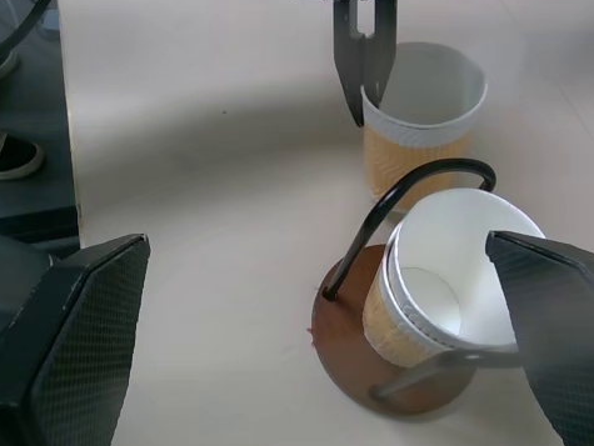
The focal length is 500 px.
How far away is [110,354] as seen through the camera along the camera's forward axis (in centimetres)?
7.8

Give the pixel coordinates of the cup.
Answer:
(424, 125)

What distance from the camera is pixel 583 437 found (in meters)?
0.076

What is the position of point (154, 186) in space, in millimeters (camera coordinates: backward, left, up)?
(-339, 99, 25)

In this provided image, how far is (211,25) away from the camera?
1.340ft

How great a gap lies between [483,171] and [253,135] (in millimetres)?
180

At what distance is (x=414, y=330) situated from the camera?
22.5 centimetres

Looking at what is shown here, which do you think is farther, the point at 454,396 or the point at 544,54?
the point at 544,54

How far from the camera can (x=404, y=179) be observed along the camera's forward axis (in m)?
0.225

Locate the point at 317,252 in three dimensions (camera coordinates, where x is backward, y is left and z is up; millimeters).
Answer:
(-329, -13, -20)

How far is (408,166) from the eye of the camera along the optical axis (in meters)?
0.299

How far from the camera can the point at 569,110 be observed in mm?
406

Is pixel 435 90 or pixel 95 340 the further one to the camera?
pixel 435 90

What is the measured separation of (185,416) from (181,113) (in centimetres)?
21.4

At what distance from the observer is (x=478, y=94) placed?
28.5 cm

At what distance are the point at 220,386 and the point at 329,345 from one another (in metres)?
0.068

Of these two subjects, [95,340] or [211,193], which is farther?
[211,193]

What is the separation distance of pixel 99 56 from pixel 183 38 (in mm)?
70
